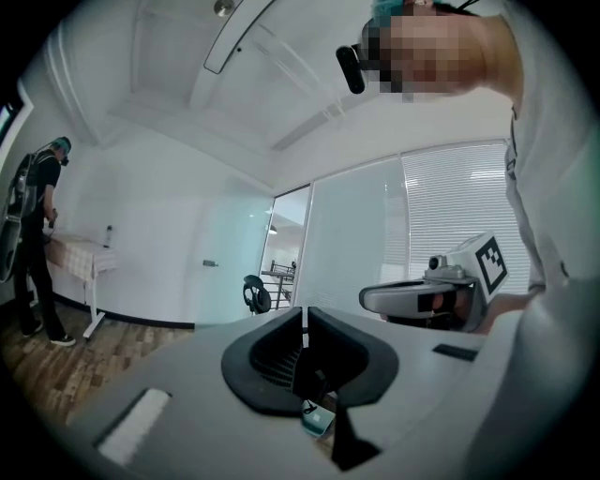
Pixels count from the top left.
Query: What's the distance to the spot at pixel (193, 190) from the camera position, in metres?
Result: roughly 1.61 m
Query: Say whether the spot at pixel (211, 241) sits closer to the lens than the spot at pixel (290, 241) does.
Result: yep
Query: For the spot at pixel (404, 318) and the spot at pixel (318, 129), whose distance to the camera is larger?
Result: the spot at pixel (318, 129)
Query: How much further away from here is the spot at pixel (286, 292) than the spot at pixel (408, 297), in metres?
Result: roughly 2.64 m
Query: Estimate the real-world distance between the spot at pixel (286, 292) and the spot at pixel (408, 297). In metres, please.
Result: roughly 2.86 m
